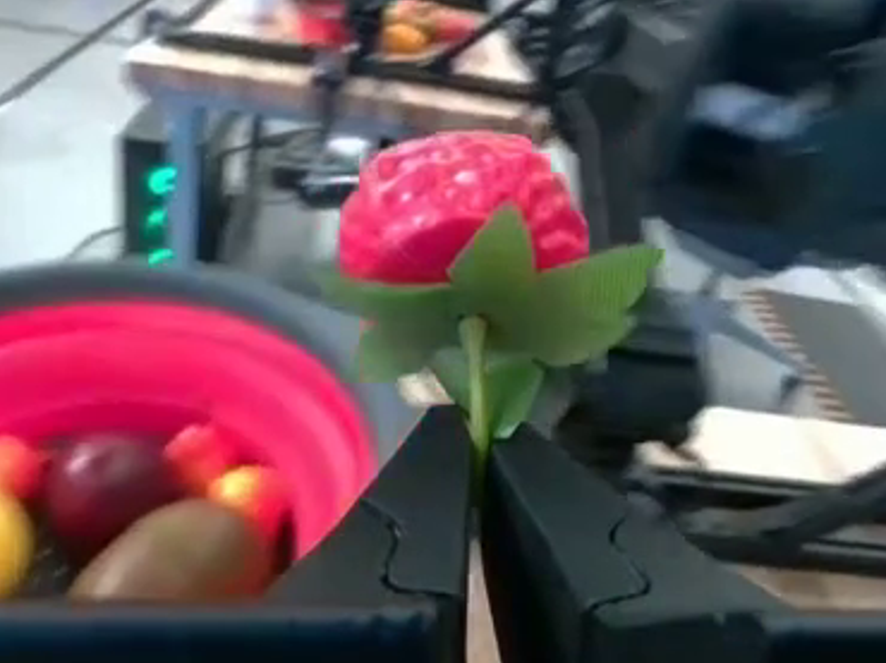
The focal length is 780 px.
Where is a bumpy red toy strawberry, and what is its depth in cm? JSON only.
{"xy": [484, 295], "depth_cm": 9.6}
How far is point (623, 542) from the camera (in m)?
0.068
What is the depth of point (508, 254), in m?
0.094
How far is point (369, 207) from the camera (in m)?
0.102
